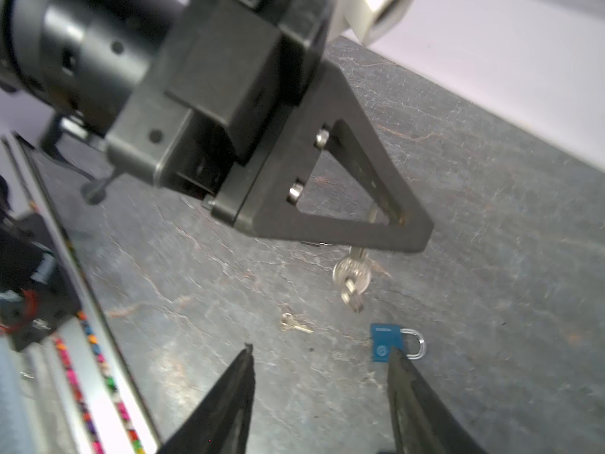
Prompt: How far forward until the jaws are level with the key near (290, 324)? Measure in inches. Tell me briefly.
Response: Something like 6.5 inches.

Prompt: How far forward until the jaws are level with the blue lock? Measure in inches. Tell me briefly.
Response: Something like 5.8 inches.

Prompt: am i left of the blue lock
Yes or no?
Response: yes

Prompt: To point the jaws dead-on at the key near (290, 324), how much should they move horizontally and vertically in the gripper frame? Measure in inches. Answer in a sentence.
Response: Move 1.4 inches to the left and 6.5 inches down.

